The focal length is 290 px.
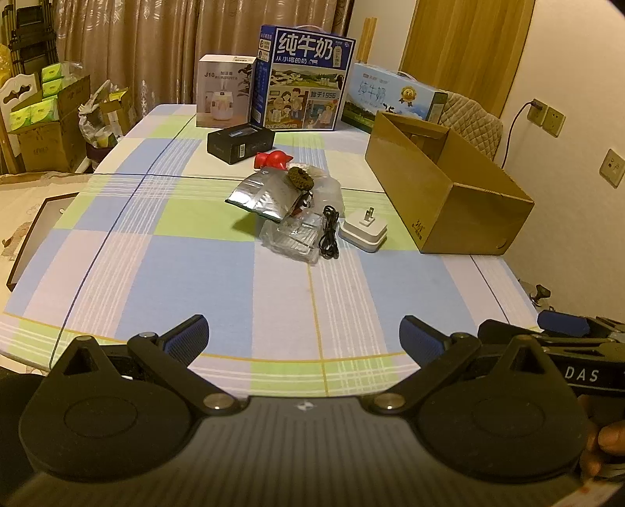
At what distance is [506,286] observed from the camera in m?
0.419

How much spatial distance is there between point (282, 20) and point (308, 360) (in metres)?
1.707

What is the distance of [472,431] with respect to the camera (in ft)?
0.144

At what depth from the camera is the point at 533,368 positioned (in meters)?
0.063

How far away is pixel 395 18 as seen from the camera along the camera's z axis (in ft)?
2.570

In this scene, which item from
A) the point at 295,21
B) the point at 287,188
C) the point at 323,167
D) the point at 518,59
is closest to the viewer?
the point at 287,188

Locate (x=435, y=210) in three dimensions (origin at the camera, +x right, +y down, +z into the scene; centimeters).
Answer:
(19.5, -5.5, 40.4)

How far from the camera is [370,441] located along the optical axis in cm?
4.7

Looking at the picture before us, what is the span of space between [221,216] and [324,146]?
378mm

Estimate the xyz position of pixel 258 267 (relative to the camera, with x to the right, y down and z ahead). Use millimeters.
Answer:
(-59, 26, 368)

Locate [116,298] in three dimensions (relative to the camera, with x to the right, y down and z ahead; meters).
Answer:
(-0.220, 0.060, 0.287)

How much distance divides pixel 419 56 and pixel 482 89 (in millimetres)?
307

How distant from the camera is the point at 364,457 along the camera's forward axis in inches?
1.70

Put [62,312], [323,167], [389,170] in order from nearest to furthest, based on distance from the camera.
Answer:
[62,312] < [389,170] < [323,167]

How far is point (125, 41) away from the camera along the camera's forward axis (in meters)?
1.153

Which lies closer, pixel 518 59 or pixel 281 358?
pixel 281 358

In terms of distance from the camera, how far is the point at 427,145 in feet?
2.195

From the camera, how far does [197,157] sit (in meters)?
0.563

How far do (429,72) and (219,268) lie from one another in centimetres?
94.0

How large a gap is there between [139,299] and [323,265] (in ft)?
0.782

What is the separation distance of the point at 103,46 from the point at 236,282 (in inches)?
73.23

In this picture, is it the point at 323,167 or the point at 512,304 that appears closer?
the point at 512,304

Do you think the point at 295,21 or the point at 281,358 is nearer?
the point at 281,358
